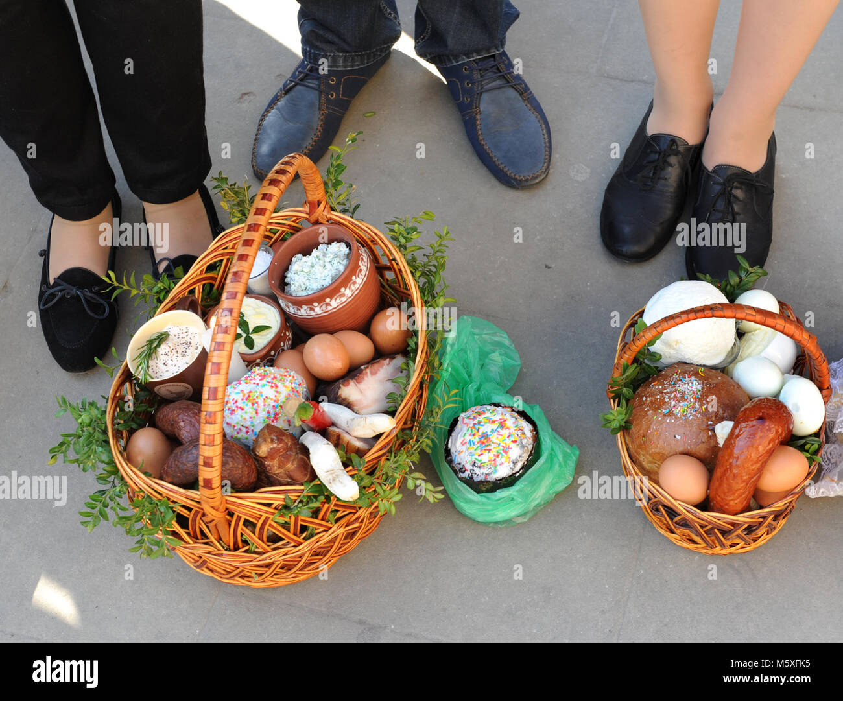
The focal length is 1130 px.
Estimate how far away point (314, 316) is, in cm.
116.1
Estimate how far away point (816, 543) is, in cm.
120.5
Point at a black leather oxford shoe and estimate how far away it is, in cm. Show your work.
Position in the image: (648, 193)
Edges: (622, 259), (669, 135)
Span in pixels = sqrt((669 - 622)^2 + (259 - 135)^2) = 133 px
Real span: about 16.0 cm
Distance from the camera = focal length * real span / span in pixels = 1130 * 16.0 / 133 = 135.9 cm
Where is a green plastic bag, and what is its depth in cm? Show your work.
Position in the image: (483, 385)
Edges: (461, 318), (525, 520)
Span in pixels = sqrt((525 - 461)^2 + (520 - 318)^2) = 212 px
Real span: about 23.6 cm
Distance from the camera = focal length * real span / span in pixels = 1130 * 23.6 / 212 = 125.8 cm
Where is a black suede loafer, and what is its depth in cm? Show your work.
Position in the image: (76, 311)
Edges: (73, 371), (115, 193)
Span in pixels = sqrt((115 - 73)^2 + (371 - 193)^2) = 183 px
Real span: about 22.1 cm
Distance from the camera = focal length * real span / span in pixels = 1130 * 22.1 / 183 = 136.5 cm
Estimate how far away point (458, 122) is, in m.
1.550
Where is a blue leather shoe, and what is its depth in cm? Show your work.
Position in the image: (306, 114)
Edges: (252, 165), (387, 53)
Span in pixels = sqrt((387 - 252)^2 + (165 - 53)^2) = 175 px
Real span: about 23.4 cm
Distance from the camera = focal length * real span / span in pixels = 1130 * 23.4 / 175 = 151.1 cm
